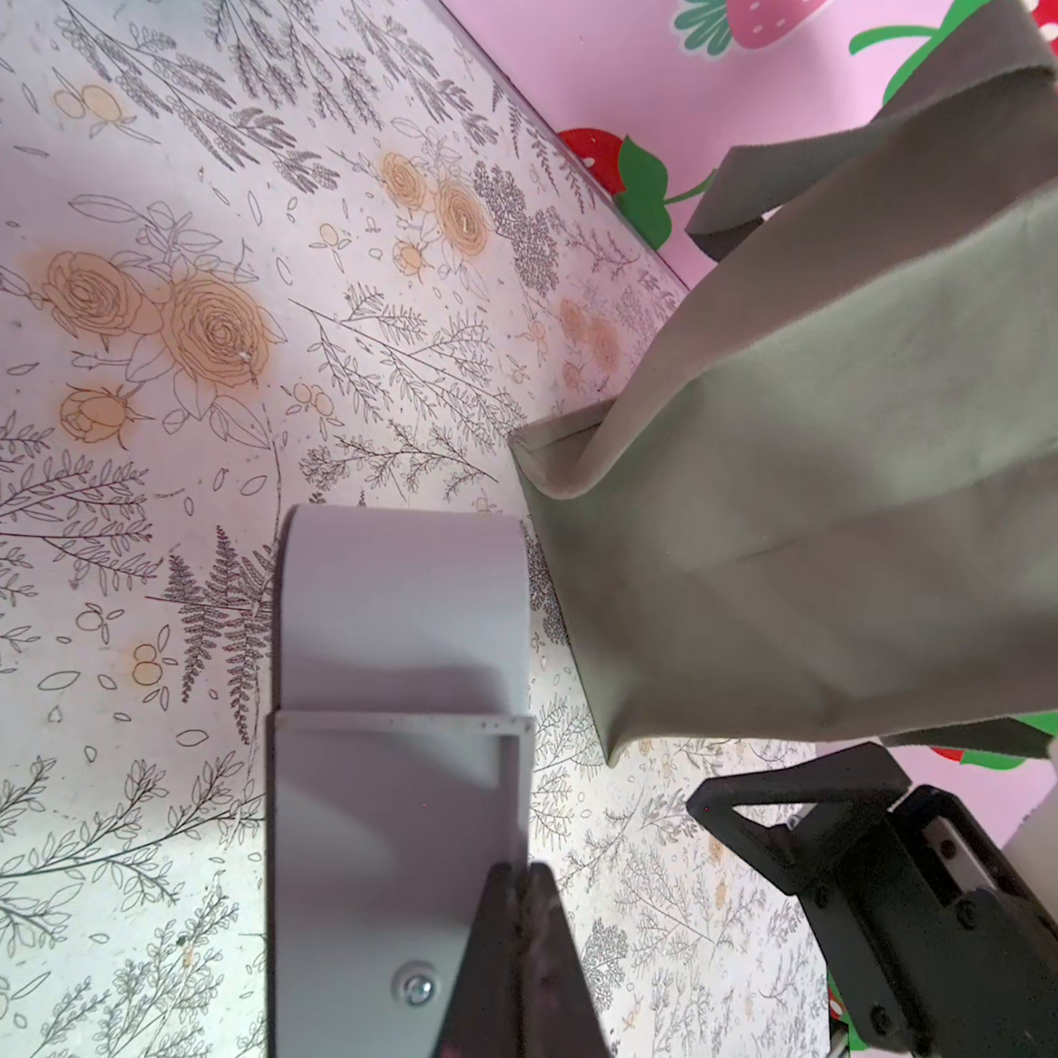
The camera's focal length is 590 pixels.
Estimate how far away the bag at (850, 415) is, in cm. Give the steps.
True size ≈ 26.2 cm
Opposite edges: (780, 144), (932, 727)
Size in the image = √((932 − 780)² + (727 − 144)²) = 602 px
Distance from the camera = focal length × true size ÷ size in the image = 590 × 26.2 ÷ 602 = 25.7 cm
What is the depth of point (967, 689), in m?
0.266
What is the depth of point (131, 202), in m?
0.217
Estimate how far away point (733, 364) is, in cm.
27.3
